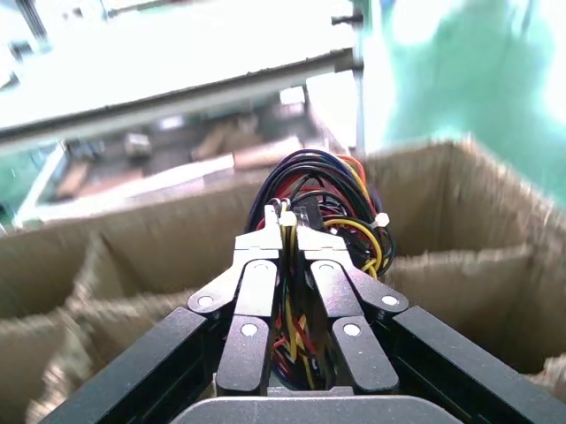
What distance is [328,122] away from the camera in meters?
1.454

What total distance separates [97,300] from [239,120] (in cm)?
141.4

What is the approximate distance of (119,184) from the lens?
4.413 ft

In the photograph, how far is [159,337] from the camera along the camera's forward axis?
86 mm

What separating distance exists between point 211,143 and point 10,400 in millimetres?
1289

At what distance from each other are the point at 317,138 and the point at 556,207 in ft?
3.964

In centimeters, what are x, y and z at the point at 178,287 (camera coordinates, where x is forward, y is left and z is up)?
(32.3, 9.0, -6.5)

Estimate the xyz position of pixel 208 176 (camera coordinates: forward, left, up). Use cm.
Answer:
(128.9, 25.4, 12.0)

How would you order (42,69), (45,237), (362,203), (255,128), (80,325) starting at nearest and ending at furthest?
1. (362,203)
2. (80,325)
3. (45,237)
4. (42,69)
5. (255,128)

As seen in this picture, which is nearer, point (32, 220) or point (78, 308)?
point (78, 308)

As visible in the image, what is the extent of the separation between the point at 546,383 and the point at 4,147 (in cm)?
109.4

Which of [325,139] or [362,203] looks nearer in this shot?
[362,203]

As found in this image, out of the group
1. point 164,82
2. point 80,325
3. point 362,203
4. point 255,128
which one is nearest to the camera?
point 362,203

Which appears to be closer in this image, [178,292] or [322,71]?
[178,292]

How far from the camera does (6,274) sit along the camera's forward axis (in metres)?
0.287

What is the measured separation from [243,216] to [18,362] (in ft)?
0.589

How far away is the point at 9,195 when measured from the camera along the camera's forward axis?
2335 mm

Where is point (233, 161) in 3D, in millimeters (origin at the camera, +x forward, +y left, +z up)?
(1340, 173, 177)

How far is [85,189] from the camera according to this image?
1.354m

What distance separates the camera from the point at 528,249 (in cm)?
23.1

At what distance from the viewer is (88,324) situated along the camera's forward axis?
230mm

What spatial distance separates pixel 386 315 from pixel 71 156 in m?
1.769

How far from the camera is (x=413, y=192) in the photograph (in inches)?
12.11
